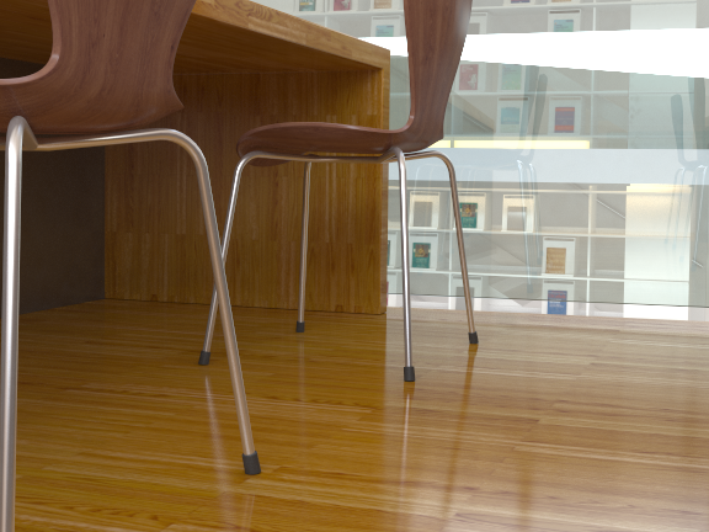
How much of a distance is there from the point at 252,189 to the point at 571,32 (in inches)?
32.3

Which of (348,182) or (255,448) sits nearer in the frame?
(255,448)

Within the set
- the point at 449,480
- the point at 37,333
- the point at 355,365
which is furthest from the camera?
the point at 37,333

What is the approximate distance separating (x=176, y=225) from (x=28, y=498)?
1600mm

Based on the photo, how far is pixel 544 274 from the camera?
2511 mm

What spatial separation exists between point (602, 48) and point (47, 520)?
5.90 ft

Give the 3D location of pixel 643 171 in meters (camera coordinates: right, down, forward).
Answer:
(0.65, -0.21, 2.43)

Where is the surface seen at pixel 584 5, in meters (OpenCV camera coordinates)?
(0.52, -0.59, 2.44)

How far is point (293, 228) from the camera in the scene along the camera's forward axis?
100 inches

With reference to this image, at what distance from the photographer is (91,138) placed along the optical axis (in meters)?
1.04

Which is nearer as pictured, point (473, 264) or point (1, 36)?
point (1, 36)

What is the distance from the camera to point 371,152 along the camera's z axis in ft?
6.06

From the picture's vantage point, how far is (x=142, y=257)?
106 inches

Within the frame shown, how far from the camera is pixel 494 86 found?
8.23 feet

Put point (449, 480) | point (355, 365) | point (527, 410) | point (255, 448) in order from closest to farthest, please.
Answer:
1. point (449, 480)
2. point (255, 448)
3. point (527, 410)
4. point (355, 365)

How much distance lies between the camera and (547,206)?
98.4 inches

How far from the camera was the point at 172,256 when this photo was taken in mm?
2665

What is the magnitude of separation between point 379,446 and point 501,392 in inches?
14.9

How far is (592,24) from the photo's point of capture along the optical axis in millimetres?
2437

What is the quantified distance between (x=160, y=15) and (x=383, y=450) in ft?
1.86

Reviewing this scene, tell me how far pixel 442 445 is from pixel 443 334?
2.95 ft

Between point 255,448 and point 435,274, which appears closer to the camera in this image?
point 255,448

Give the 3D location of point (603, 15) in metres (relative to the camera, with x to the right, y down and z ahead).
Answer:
(0.56, -0.56, 2.43)
